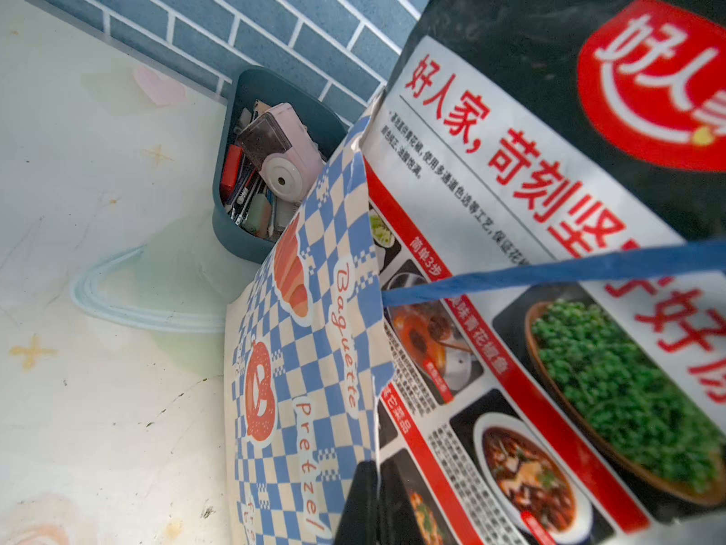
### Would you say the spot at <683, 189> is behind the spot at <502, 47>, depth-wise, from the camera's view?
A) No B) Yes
A

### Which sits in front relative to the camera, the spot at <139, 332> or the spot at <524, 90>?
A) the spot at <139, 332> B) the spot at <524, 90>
B

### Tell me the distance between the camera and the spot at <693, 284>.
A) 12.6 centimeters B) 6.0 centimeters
B

